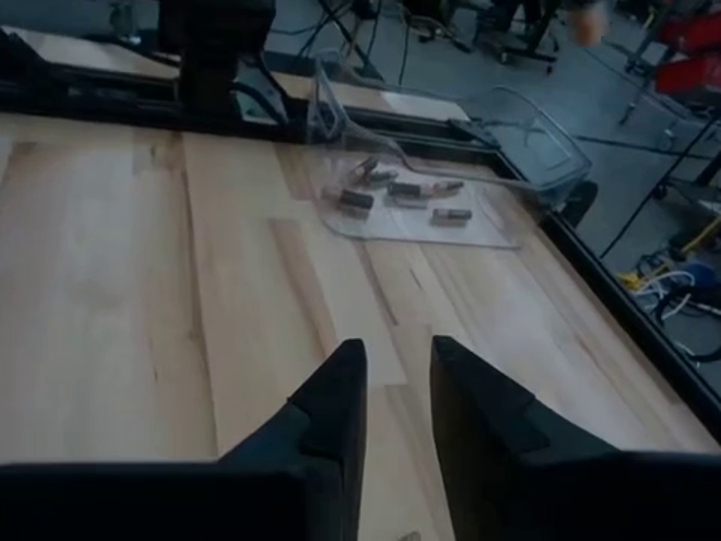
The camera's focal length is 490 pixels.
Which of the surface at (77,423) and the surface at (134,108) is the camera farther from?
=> surface at (134,108)
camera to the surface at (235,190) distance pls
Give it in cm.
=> 44.0
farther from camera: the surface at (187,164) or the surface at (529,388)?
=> surface at (187,164)
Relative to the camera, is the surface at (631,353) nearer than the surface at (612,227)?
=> Yep
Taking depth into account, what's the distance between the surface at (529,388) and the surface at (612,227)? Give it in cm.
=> 241.2
